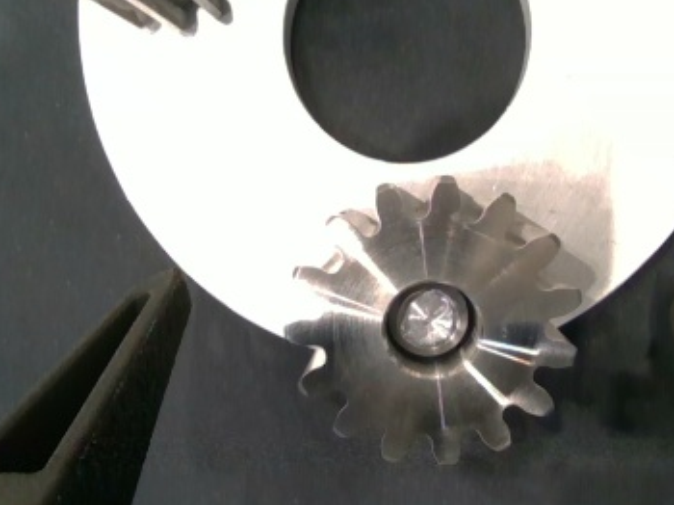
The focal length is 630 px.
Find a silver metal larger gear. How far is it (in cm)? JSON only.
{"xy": [432, 334], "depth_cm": 10.4}
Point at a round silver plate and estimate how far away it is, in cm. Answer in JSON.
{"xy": [599, 149], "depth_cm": 13.1}
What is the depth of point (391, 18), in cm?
13.3
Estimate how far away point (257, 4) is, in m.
0.129
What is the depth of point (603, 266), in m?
0.135
